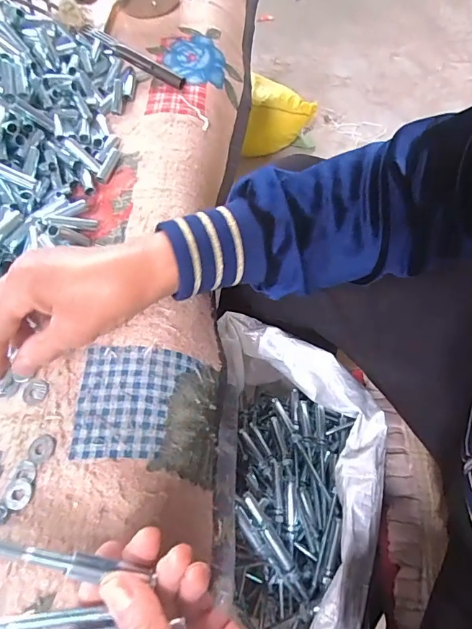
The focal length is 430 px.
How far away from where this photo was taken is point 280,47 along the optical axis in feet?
5.206

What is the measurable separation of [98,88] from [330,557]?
0.586 metres

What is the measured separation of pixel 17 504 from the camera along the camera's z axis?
0.297m

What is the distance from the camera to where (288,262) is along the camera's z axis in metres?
0.296

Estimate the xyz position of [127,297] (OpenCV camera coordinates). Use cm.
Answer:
(-6.9, -1.1, 27.8)

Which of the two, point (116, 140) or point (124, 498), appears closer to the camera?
point (124, 498)

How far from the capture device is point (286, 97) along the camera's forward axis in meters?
1.157

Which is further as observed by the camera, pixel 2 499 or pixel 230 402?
pixel 230 402

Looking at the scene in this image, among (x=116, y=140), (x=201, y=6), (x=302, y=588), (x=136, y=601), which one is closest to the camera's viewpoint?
(x=136, y=601)

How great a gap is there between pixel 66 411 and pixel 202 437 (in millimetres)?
103

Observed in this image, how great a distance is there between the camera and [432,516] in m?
0.443

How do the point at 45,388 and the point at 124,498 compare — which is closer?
the point at 124,498

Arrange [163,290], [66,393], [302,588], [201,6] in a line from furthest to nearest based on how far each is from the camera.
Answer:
[201,6]
[302,588]
[66,393]
[163,290]

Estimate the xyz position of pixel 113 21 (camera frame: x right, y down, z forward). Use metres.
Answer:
(-0.178, -0.426, 0.619)

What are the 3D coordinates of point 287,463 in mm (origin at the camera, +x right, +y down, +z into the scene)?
(57, 165, 484)

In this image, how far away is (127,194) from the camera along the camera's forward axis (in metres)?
0.437

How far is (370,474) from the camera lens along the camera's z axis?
377 mm

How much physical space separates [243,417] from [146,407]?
0.265 metres

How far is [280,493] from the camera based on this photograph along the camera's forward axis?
1.549 feet

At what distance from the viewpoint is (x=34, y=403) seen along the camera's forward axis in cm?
33.1

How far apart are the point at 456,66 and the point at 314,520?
1614 millimetres

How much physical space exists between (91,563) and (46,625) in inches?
1.26

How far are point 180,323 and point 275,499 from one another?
0.235m
